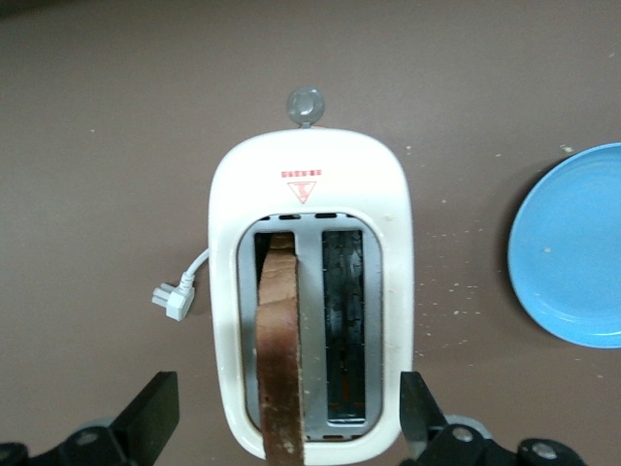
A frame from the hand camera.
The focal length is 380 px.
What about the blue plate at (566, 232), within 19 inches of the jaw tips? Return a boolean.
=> true
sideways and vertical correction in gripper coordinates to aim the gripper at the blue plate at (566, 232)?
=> 10.3 inches to the right, 1.9 inches up
